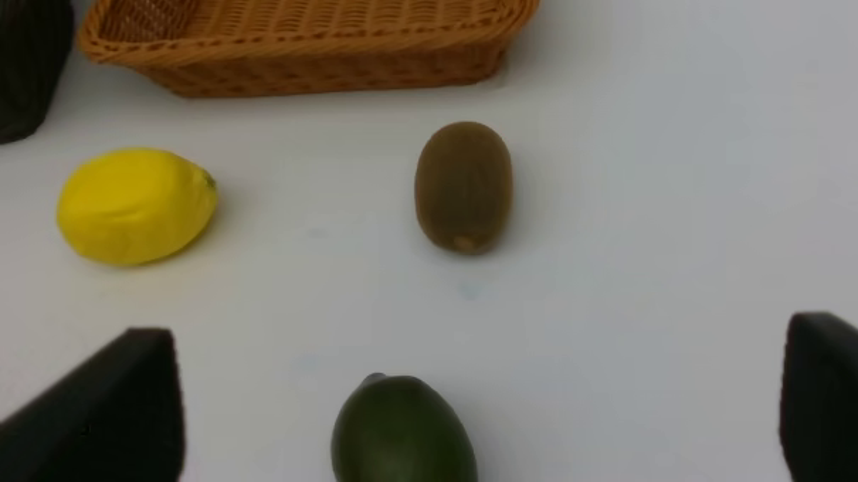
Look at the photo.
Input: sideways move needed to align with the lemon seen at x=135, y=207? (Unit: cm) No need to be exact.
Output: Left 17 centimetres.
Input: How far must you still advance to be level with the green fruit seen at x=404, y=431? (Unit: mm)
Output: 175 millimetres.
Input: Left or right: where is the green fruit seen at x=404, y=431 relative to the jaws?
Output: Left.
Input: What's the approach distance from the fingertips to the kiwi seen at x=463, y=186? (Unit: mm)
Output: 303 millimetres.
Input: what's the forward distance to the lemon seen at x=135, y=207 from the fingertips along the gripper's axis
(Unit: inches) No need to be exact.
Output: 12 inches.
